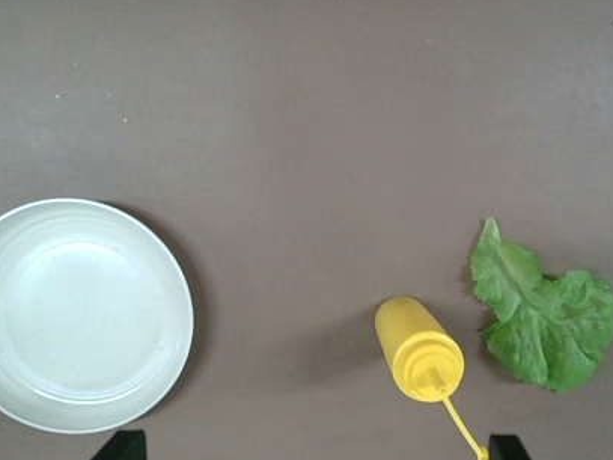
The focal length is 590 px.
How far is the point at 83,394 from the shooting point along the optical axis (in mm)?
523

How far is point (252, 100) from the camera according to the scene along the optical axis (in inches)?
19.72

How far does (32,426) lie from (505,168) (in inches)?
18.68

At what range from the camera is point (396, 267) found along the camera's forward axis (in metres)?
0.509

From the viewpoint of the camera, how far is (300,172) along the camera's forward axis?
0.505 metres

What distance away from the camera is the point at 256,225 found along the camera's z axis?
0.510m

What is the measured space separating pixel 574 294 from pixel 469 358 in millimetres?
108

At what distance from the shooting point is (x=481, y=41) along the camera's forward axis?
0.488m

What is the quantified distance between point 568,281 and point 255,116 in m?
0.303

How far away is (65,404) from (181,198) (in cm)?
20.5

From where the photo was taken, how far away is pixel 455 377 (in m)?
0.366

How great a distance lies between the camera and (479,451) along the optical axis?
377 mm

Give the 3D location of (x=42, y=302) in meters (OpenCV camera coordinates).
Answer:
(-0.224, 0.062, 0.519)

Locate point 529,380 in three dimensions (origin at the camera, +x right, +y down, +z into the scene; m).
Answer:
(0.192, 0.130, 0.486)

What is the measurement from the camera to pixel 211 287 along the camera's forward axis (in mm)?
517

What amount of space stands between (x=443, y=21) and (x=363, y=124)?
0.362 ft

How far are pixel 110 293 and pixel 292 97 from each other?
0.752 ft

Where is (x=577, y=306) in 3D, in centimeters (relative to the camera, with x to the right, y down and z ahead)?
(24.0, 6.8, 49.5)
